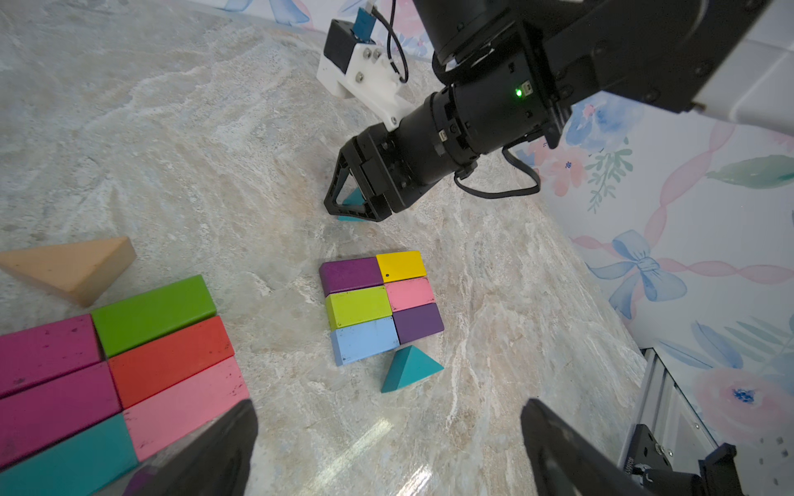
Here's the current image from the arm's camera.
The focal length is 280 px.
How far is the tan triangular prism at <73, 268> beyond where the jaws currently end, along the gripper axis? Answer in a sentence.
I'd say 78 mm.
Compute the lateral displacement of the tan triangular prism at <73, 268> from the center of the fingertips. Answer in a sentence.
I'd say 184 mm to the left.
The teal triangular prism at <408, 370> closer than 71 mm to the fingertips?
No.
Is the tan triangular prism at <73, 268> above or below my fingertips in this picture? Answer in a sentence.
In the picture, the tan triangular prism at <73, 268> is above the fingertips.
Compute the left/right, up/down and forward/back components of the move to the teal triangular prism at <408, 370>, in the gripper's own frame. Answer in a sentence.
The gripper should go 16 mm to the right, 109 mm down and 112 mm forward.
